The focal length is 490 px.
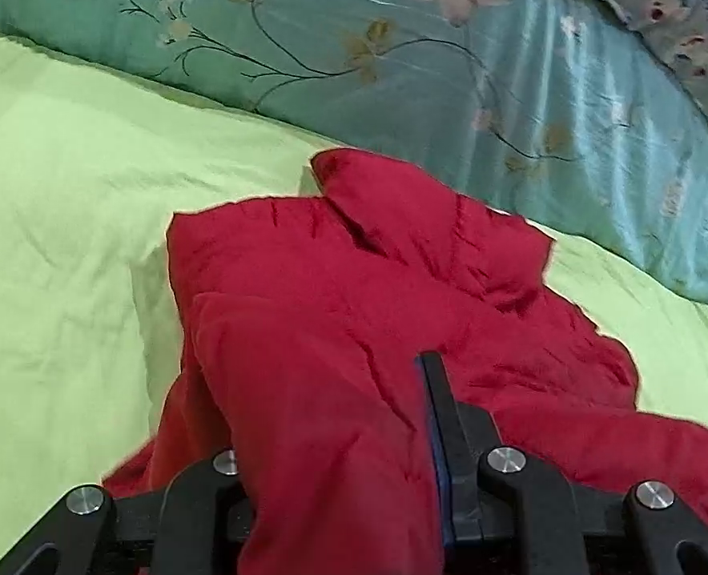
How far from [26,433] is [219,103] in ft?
1.17

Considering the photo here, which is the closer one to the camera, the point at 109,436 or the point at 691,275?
the point at 109,436

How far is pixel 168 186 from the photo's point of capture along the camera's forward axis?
0.38m

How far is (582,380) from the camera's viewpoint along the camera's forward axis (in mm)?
380

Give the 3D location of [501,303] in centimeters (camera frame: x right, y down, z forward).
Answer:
(14.4, 1.7, 47.1)

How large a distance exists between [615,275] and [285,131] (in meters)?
0.52

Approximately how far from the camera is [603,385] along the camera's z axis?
0.40m

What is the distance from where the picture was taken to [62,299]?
289 mm

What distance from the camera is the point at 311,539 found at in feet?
0.23

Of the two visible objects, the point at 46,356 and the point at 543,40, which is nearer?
the point at 46,356

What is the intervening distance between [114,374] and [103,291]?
0.201ft

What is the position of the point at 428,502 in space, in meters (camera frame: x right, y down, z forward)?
(0.013, 0.037, 0.079)

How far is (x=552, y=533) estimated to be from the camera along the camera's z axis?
0.209 feet

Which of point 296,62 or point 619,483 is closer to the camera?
point 619,483

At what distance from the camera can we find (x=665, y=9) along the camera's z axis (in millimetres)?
452

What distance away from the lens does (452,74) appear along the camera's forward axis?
0.46 metres

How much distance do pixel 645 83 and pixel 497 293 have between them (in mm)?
380
